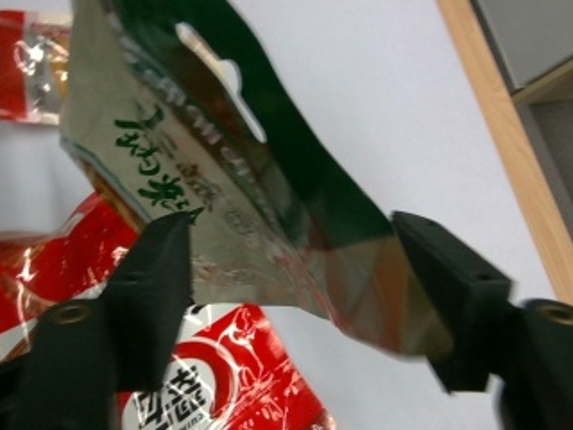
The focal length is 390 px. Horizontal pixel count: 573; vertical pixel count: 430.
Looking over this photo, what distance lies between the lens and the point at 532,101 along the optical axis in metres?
1.491

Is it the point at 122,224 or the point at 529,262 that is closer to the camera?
the point at 122,224

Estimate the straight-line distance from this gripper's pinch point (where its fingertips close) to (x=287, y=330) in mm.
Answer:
183

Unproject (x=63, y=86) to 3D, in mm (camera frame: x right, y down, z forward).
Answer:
(-147, -84, 244)

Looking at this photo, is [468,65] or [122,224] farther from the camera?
[468,65]

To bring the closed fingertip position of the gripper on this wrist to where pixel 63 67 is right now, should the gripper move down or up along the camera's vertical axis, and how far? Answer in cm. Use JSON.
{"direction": "up", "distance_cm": 10.4}

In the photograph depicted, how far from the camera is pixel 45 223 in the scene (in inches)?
9.24

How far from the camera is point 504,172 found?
1.363ft

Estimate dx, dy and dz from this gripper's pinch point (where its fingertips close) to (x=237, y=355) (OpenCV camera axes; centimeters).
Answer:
(-3.3, 8.7, 14.5)

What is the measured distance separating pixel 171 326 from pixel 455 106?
41.4cm

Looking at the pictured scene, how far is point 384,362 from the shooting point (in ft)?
0.991

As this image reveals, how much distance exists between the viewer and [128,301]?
0.216 ft

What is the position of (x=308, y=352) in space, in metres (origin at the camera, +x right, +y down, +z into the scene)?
(0.016, 0.098, 0.281)

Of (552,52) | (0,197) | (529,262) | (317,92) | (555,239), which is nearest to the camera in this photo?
(0,197)

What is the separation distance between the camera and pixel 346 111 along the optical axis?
35.7cm

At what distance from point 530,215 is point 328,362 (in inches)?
11.84

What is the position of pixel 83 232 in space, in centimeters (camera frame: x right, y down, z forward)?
(-11.9, 1.0, 21.9)

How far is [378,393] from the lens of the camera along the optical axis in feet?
0.963

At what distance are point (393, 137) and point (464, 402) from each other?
0.232m

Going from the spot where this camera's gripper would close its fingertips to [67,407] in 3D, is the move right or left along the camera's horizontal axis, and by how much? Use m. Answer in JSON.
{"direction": "left", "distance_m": 0.028}

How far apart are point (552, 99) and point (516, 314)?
179.7 cm

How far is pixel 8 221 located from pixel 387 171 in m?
0.295

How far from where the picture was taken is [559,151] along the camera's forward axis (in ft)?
4.888

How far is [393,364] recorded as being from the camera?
305 millimetres

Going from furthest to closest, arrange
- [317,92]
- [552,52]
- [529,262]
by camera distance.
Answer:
[552,52], [529,262], [317,92]

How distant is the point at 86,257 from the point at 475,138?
380 mm
